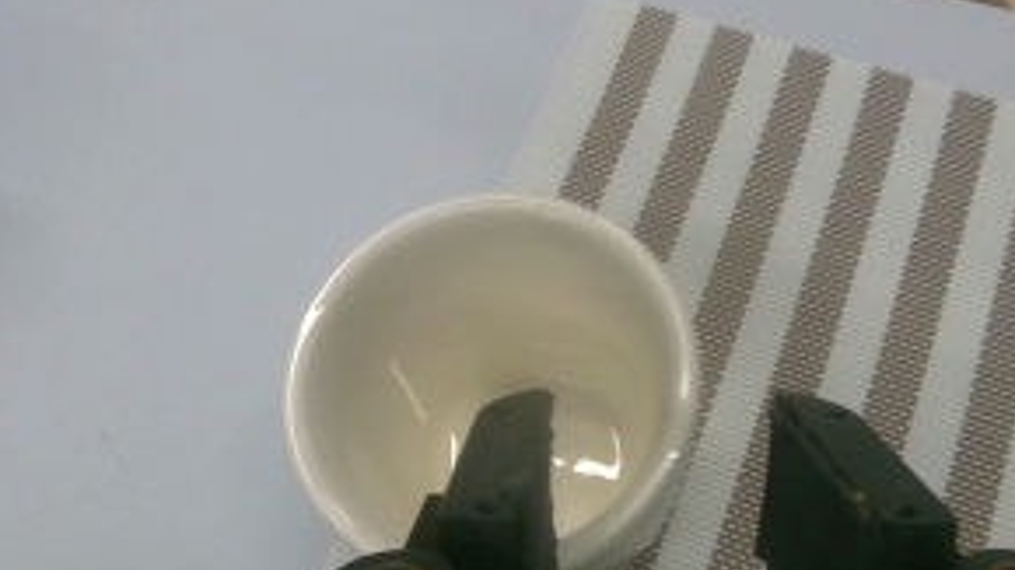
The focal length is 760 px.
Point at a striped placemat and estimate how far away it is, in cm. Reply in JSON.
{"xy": [960, 264], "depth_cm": 19.0}
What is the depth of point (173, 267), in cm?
20.4
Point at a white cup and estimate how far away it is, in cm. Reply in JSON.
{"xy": [502, 298], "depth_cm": 14.0}
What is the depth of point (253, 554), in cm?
17.9
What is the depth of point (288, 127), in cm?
21.5
